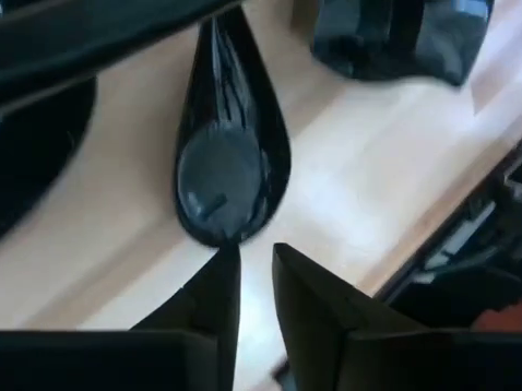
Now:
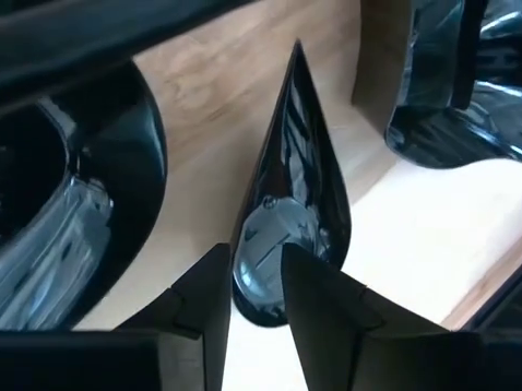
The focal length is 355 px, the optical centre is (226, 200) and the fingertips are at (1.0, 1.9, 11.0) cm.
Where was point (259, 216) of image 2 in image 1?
[199, 145]
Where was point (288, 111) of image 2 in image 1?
[217, 44]
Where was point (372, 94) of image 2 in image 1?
[311, 14]
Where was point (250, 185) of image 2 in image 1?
[184, 111]
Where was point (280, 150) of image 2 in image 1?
[212, 79]
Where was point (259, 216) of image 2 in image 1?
[198, 145]
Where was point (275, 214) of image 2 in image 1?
[216, 144]
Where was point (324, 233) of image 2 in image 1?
[265, 156]
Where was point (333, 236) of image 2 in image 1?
[273, 158]
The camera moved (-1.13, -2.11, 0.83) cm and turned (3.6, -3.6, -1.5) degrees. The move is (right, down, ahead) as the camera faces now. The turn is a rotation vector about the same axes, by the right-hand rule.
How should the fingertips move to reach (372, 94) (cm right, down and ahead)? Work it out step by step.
Match in image 1: (311, 14)
Lens distortion: small
Without the rotation = (311, 14) rotated by (-3.6, 3.6, 1.5) degrees = (337, 41)
Shift in y = 41 - 94 = -53 px
Pixels from centre = 41 - 200 = -159 px
Depth = (focal length * move down - pixels from centre * move ahead) / shift = (355 * (-2.11) - (-159) * 0.83) / (-53) = (-749.05 - (-131.97)) / (-53) = -617.08 / (-53) = 11.6 cm
Right of the camera = (x - centre x) * depth / focal length = (372 - 226) * 11.6 / 355 = 4.8 cm
Down from the camera = (y - centre y) * depth / focal length = (94 - 200) * 11.6 / 355 = -3.5 cm
From the fingertips = (right, down, depth) - fingertips = (4.8, -3.5, 11.6) - (1.0, 1.9, 11.0) = (3.8, -5.4, 0.6) cm
Would the fingertips close on that exact spot? no
